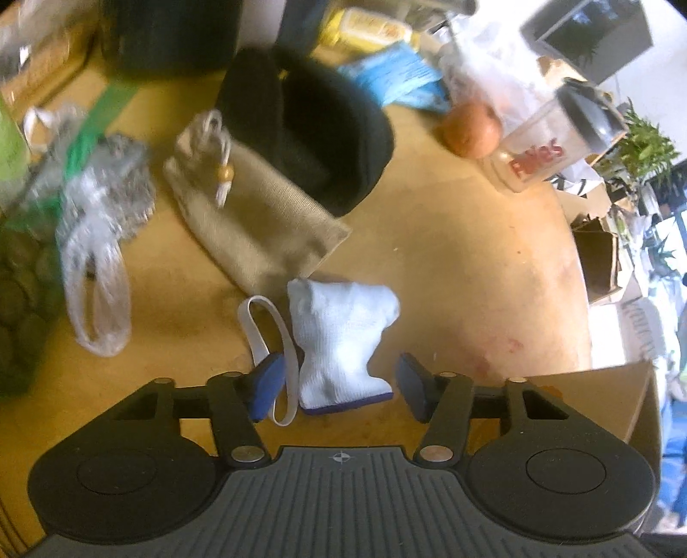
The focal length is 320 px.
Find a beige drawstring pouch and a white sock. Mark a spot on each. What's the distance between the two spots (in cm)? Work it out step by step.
Beige drawstring pouch: at (261, 227), depth: about 19.2 cm
White sock: at (339, 320), depth: about 18.8 cm
Difference across the image: about 7.5 cm
Depth difference = 19.2 - 18.8 = 0.4 cm
Total distance = sqrt(difference across the image^2 + depth difference^2) = sqrt(7.5^2 + 0.4^2) = 7.5 cm
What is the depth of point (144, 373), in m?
0.17
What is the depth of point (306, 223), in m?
0.18
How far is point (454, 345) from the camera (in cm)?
27.4
